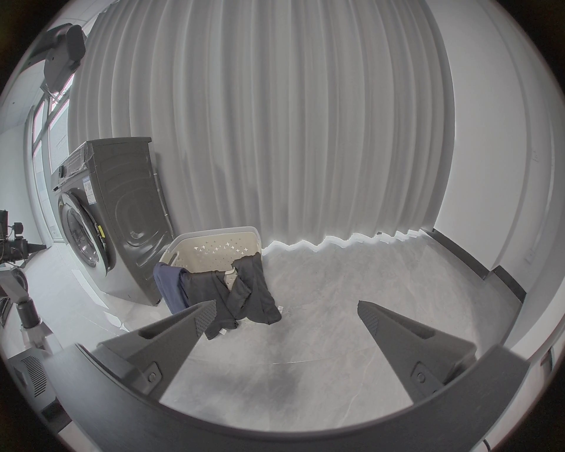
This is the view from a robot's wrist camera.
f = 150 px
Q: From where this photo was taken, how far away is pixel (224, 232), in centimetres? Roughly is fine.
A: around 67 centimetres
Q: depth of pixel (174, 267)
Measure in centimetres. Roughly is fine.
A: around 43 centimetres
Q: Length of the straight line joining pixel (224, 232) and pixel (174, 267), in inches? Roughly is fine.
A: around 11 inches
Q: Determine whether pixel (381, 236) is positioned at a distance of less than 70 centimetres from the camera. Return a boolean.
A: false
